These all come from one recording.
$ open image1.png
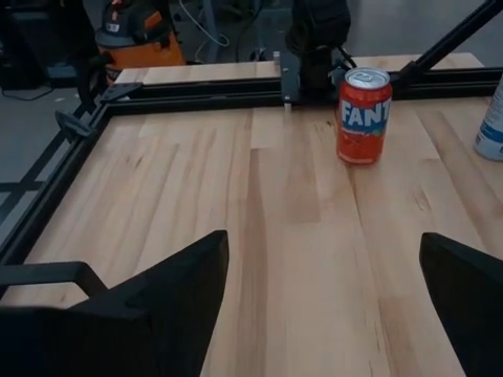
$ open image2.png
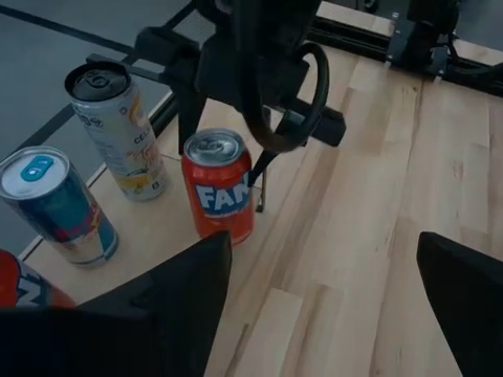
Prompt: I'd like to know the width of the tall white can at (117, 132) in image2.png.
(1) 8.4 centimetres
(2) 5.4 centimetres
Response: 2

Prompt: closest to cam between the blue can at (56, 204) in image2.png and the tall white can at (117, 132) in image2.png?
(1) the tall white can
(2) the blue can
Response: 2

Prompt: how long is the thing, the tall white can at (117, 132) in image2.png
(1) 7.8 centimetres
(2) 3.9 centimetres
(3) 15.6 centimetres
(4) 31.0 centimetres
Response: 3

